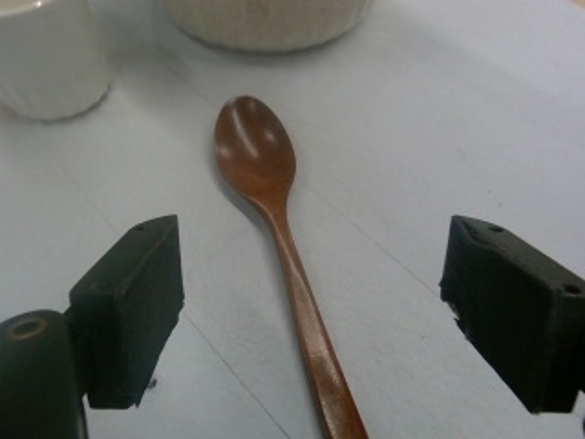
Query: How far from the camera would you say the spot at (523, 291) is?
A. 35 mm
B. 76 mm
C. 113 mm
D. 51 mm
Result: B
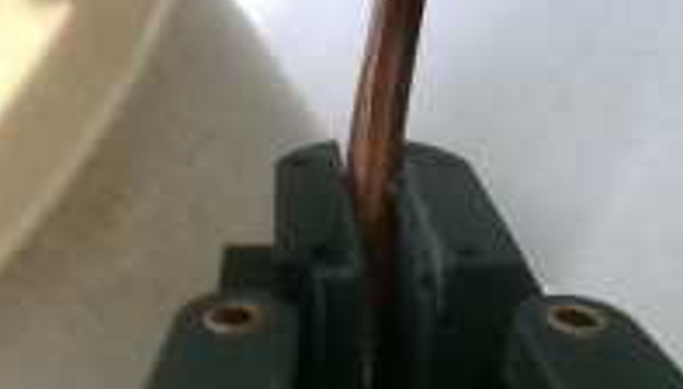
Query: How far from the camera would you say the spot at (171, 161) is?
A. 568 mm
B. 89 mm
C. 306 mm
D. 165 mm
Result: D
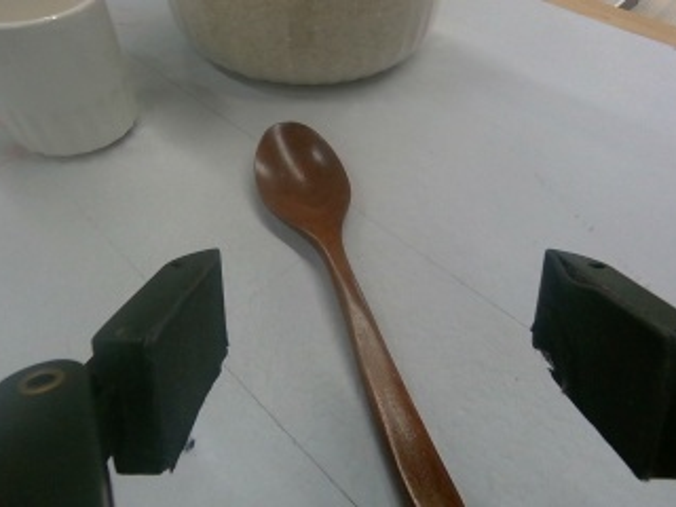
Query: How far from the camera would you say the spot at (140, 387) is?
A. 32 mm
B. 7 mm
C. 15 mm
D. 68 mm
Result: D
